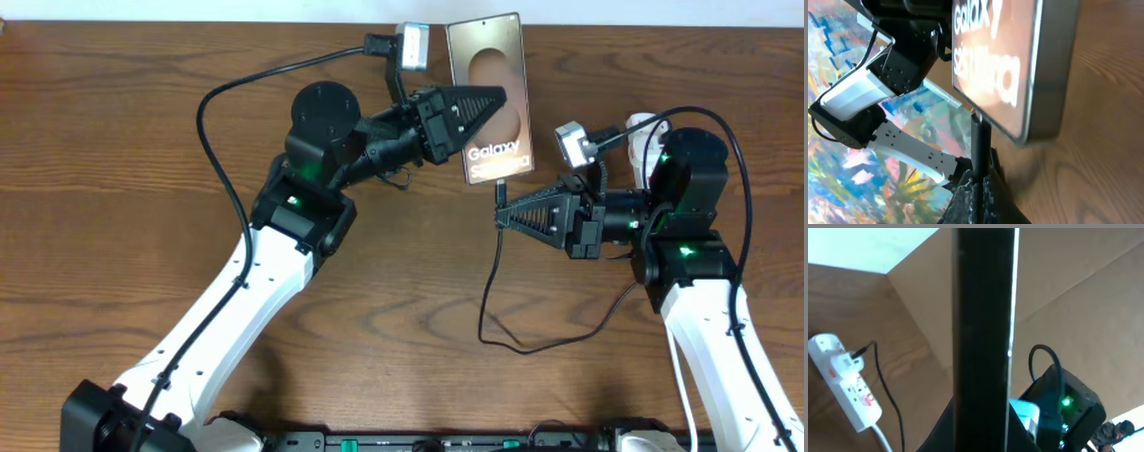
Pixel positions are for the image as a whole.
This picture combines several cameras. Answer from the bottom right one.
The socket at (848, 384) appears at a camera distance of 19 inches.
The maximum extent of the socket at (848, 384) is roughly 8 inches.
